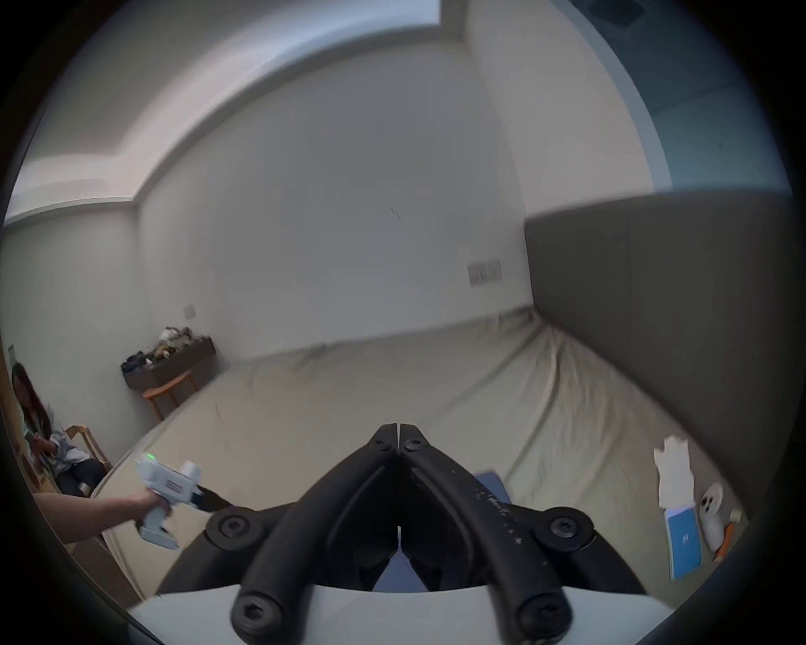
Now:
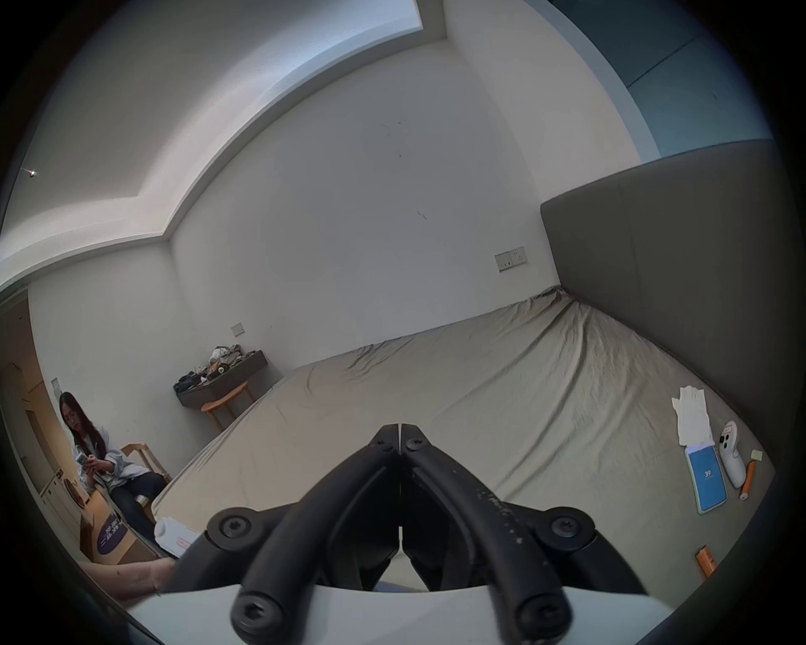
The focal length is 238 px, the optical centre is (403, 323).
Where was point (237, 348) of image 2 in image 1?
[186, 331]
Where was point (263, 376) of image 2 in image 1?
[209, 364]
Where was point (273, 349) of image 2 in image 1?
[223, 336]
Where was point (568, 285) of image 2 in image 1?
[542, 306]
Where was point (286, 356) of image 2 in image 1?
[235, 346]
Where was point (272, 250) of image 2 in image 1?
[233, 229]
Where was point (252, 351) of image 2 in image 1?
[201, 337]
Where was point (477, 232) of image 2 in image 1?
[452, 238]
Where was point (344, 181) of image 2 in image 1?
[319, 165]
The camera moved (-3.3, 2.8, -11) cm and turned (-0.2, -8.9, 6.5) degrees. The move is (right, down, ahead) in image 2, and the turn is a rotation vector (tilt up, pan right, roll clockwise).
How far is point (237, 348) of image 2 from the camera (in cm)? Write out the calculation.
In image 1: (186, 331)
Lens distortion: too large to triangulate
Depth ~ 185.0 cm
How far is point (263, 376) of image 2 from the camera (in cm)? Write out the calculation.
In image 1: (209, 364)
Lens distortion: too large to triangulate
Depth ~ 191.8 cm
